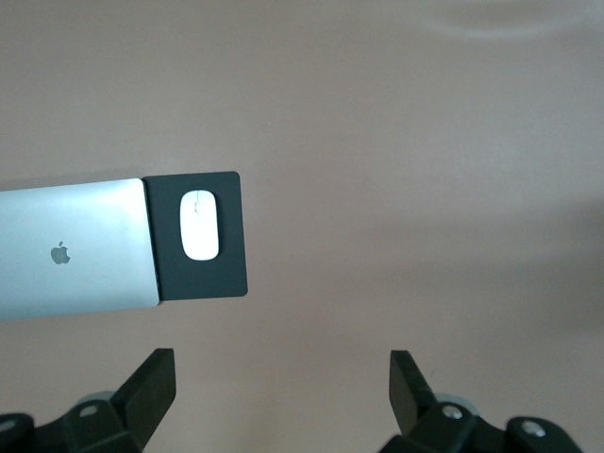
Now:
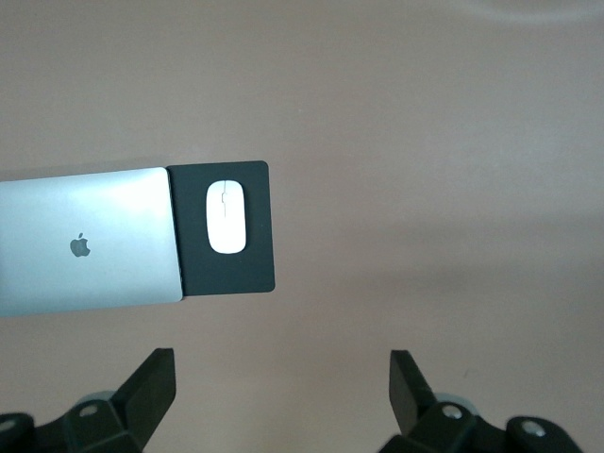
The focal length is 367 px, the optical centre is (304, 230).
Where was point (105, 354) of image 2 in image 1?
[86, 357]
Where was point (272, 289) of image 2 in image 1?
[245, 293]
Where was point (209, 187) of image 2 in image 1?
[183, 197]
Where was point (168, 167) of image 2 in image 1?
[144, 178]
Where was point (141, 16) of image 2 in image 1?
[116, 34]
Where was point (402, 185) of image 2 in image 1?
[368, 193]
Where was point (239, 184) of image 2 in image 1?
[211, 194]
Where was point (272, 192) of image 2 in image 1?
[243, 201]
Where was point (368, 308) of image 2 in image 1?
[337, 311]
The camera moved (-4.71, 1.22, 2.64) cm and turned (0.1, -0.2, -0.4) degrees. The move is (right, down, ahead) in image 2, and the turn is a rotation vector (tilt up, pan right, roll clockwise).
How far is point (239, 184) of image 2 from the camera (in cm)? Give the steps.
In image 1: (211, 194)
Lens distortion: small
With the camera's turn undone = (211, 194) rotated by (-0.1, 0.2, 0.4) degrees = (213, 194)
Shift in x = 213 - 239 = -26 px
Pixels from centre = 213 - 304 = -91 px
Depth = (focal length × move right - pixels from centre × move ahead) / shift = (367 × (-4.71) - (-91) × 2.64) / (-26) = (-1728.57 - (-240.24)) / (-26) = -1488.33 / (-26) = 57.2 cm
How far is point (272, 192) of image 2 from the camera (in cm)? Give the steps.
In image 1: (243, 201)
Lens distortion: small
With the camera's turn undone = (243, 201) rotated by (-0.1, 0.2, 0.4) degrees = (245, 201)
Shift in x = 245 - 272 = -27 px
Pixels from centre = 245 - 304 = -59 px
Depth = (focal length × move right - pixels from centre × move ahead) / shift = (367 × (-4.71) - (-59) × 2.64) / (-27) = (-1728.57 - (-155.76)) / (-27) = -1572.81 / (-27) = 58.3 cm
